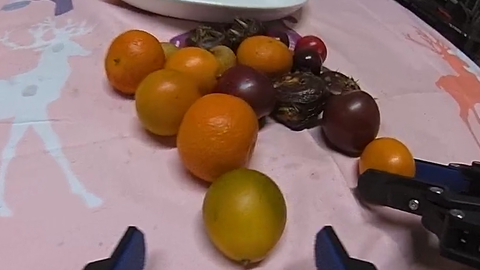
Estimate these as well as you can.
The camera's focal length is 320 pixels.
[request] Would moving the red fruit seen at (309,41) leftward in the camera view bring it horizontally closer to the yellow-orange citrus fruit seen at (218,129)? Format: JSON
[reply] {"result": "yes"}
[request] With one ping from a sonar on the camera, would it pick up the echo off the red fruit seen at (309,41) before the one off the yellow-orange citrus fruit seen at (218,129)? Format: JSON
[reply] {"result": "no"}
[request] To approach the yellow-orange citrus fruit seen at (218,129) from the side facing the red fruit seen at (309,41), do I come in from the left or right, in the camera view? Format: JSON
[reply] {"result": "right"}
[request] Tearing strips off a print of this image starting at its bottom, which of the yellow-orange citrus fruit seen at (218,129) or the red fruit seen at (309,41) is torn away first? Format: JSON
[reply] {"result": "the yellow-orange citrus fruit"}
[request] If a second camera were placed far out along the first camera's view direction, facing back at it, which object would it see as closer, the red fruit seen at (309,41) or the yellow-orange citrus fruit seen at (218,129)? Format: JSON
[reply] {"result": "the red fruit"}
